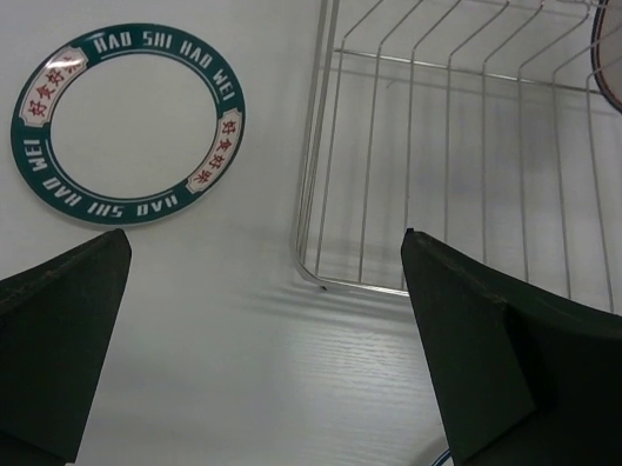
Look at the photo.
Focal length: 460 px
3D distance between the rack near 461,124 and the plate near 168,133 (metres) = 0.244
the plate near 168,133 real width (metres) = 0.180
